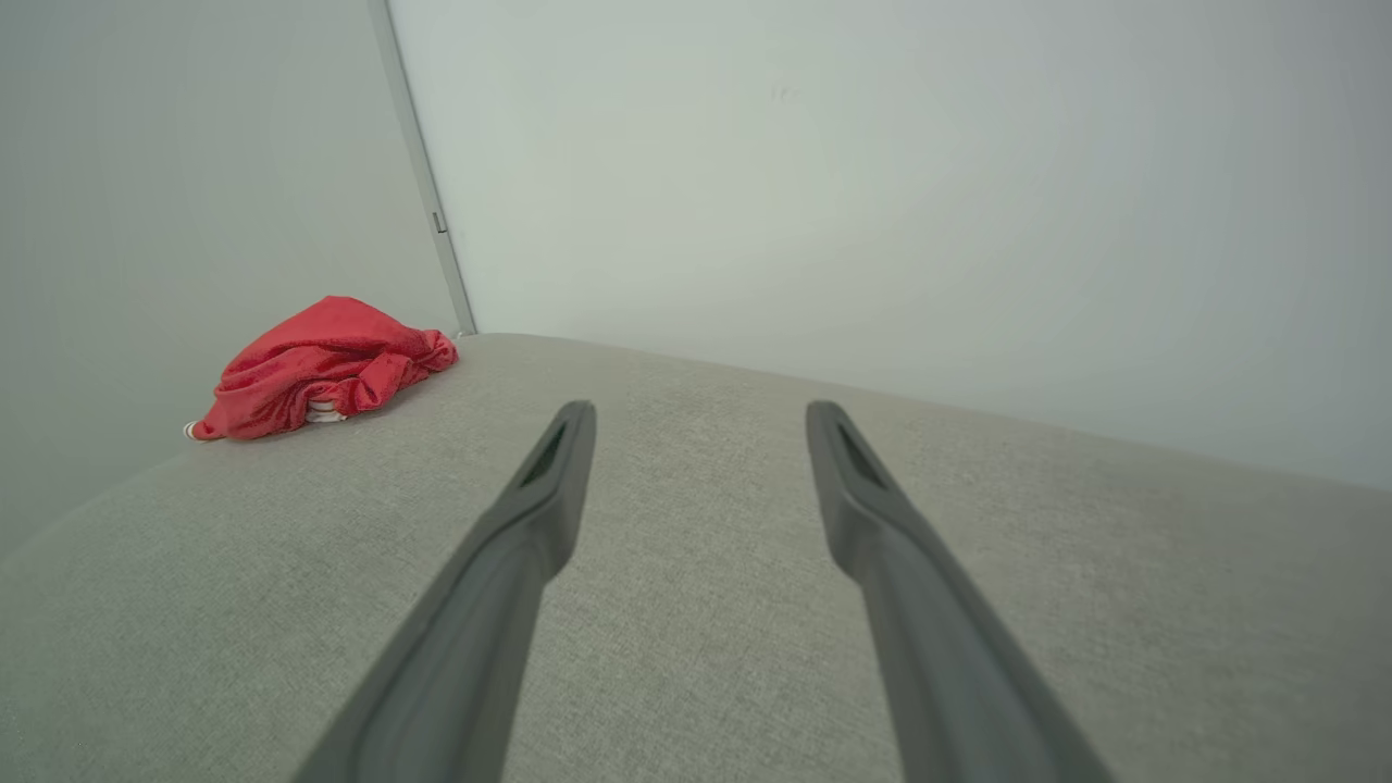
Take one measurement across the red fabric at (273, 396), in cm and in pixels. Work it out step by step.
True size ≈ 22.6 cm
Endpoints: (199, 439), (402, 324)
Size in the image = sqrt((402 - 199)^2 + (439 - 324)^2) = 233 px
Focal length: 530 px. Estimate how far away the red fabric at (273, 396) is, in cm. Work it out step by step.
Distance from the camera = focal length * true size / size in the image = 530 * 22.6 / 233 = 51.4 cm
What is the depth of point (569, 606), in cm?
26.5
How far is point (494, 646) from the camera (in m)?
0.065
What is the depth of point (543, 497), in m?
0.083
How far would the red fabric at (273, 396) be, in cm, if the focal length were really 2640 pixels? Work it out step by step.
Distance from the camera = focal length * true size / size in the image = 2640 * 22.6 / 233 = 256.1 cm
